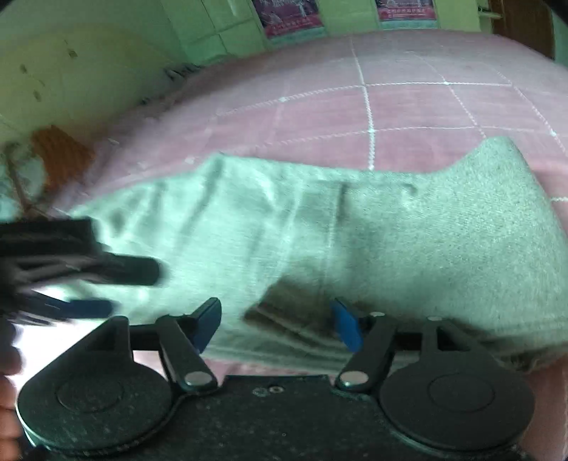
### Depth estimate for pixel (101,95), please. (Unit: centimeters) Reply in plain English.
From the viewpoint of this photo, pixel (101,95) is 89.9 centimeters away.

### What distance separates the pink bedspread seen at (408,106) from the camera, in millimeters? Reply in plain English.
From the lens, the pink bedspread seen at (408,106) is about 336 millimeters away.

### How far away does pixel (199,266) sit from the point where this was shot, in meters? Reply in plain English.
Pixel (199,266) has a depth from the camera of 0.261 meters.

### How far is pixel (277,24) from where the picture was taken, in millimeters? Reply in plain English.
The camera sees pixel (277,24) at a depth of 1272 millimeters.

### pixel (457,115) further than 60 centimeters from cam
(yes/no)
no

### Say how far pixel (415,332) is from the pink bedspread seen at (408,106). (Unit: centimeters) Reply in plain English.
The distance of pixel (415,332) from the pink bedspread seen at (408,106) is about 38.2 centimeters.

